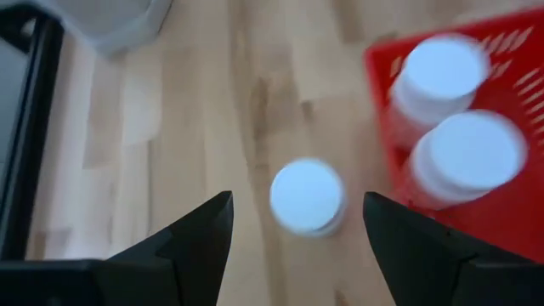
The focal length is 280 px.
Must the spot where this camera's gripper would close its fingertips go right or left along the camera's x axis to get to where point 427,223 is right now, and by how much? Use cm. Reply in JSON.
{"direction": "right", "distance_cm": 3.3}

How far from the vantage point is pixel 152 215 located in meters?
0.235

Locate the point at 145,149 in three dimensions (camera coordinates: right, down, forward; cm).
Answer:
(-12.0, -0.6, 25.6)

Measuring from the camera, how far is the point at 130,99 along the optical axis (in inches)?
10.97

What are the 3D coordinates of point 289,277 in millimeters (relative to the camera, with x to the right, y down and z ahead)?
(11, 86, 194)

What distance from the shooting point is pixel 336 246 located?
0.630 feet

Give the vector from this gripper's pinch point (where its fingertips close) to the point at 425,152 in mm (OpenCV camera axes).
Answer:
(62, -20, 22)

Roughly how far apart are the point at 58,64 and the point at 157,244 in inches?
14.51

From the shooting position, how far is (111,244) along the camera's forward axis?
0.780 feet

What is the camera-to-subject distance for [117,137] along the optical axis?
10.59 inches

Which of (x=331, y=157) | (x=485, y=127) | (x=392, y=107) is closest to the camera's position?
(x=485, y=127)

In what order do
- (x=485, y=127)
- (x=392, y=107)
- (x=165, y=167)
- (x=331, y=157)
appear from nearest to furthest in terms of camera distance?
(x=485, y=127) < (x=392, y=107) < (x=331, y=157) < (x=165, y=167)

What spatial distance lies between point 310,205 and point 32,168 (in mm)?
305

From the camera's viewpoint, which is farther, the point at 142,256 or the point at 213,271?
the point at 213,271

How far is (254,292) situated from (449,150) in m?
0.156

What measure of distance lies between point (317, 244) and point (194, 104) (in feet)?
0.541

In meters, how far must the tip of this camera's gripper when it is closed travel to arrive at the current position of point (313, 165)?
0.033

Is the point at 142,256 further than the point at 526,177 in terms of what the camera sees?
No

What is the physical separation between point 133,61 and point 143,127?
82mm

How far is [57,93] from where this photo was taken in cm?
31.0

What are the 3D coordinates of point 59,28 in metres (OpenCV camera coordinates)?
(-0.263, -0.155, 0.333)

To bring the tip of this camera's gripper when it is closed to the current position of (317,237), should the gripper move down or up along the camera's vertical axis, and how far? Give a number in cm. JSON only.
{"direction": "down", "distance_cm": 4.0}

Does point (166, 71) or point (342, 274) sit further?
point (166, 71)

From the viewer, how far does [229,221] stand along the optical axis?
95 mm

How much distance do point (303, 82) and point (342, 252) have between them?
0.137 meters

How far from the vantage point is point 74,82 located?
30.7 centimetres

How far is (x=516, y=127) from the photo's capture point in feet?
0.592
